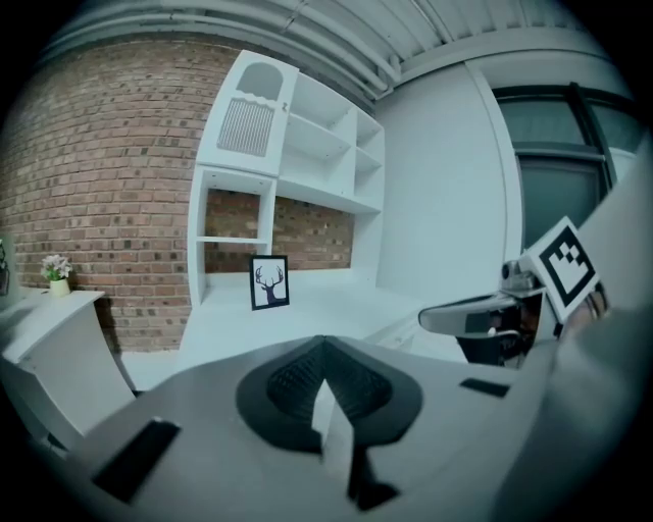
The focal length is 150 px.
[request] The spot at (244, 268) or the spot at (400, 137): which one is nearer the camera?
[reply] The spot at (244, 268).
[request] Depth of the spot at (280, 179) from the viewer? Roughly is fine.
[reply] 565 mm.
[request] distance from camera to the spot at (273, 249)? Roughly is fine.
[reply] 901 mm.
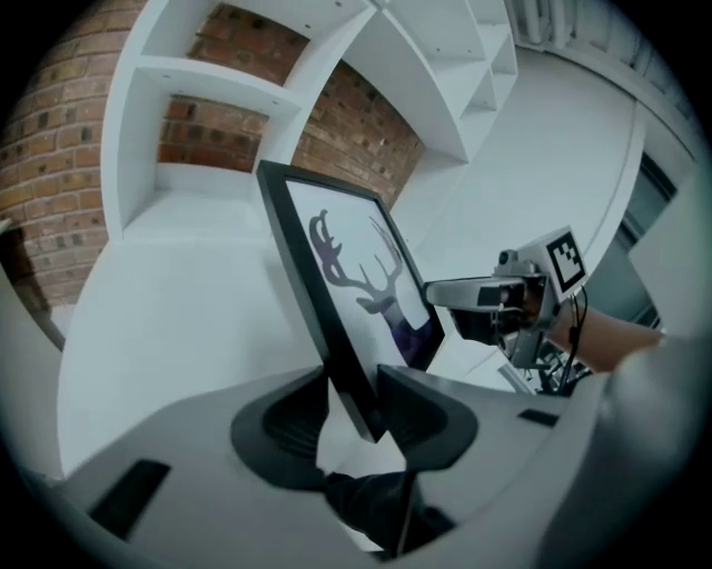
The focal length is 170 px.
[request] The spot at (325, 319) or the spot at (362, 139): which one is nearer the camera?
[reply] The spot at (325, 319).
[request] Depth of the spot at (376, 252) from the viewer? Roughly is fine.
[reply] 139 mm.
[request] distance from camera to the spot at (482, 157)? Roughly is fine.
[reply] 519 mm.
